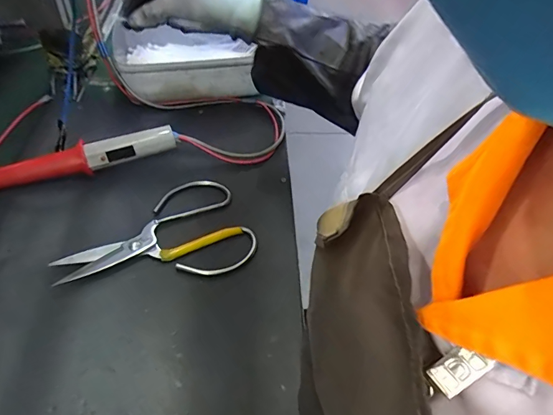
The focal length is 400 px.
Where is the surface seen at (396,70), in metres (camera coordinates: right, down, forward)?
(0.075, -0.087, 0.263)

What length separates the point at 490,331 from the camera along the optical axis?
0.148m

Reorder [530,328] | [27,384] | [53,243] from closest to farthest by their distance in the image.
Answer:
1. [530,328]
2. [27,384]
3. [53,243]

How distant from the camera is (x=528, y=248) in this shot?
0.166 meters

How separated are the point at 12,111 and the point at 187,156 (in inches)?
16.65

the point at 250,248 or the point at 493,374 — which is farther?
the point at 250,248

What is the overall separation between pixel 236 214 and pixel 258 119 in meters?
0.175

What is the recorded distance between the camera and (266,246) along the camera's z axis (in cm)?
43.4

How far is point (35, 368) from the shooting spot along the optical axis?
330 millimetres

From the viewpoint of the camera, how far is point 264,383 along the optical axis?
0.347 metres

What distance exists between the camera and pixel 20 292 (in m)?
0.377

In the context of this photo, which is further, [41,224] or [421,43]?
[41,224]

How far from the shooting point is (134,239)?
408 millimetres

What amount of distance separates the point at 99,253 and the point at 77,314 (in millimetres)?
65

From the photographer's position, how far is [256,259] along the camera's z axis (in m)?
0.424

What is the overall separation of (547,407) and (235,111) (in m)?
0.497

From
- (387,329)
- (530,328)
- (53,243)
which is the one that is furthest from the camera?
(53,243)

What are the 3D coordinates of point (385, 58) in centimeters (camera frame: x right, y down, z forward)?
(7.5, -10.3, 28.5)

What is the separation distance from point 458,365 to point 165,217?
0.339m

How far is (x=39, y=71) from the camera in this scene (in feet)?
2.096

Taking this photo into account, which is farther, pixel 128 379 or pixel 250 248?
pixel 250 248

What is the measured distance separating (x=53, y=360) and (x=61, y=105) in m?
0.383

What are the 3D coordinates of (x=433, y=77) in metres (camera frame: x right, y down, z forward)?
(0.086, -0.072, 0.229)
